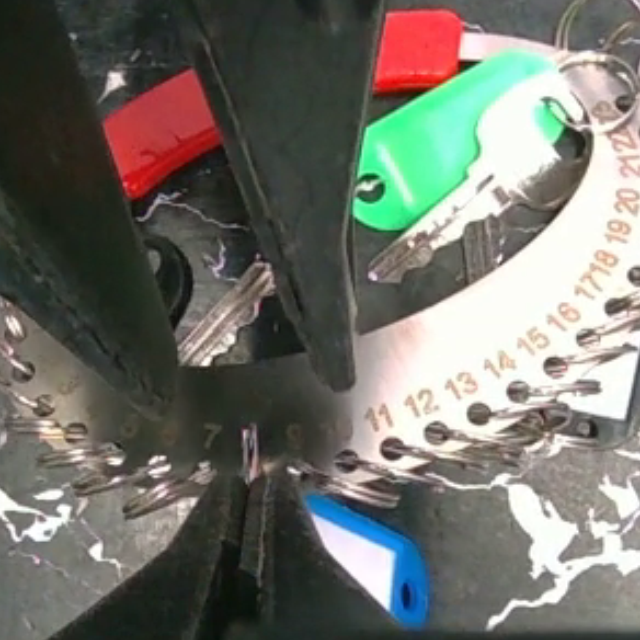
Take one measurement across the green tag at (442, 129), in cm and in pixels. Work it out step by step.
Real size ≈ 1.5 cm
Edges: (415, 101), (472, 159)
Size in pixels = √((472 - 415)² + (159 - 101)²) = 81 px
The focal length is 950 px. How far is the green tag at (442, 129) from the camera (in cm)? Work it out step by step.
Depth = focal length · real size / size in pixels = 950 · 1.5 / 81 = 17.6 cm
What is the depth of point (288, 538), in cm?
11.0
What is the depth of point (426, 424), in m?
0.16
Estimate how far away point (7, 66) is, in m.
0.11
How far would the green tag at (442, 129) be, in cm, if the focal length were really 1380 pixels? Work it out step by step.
Depth = focal length · real size / size in pixels = 1380 · 1.5 / 81 = 25.6 cm
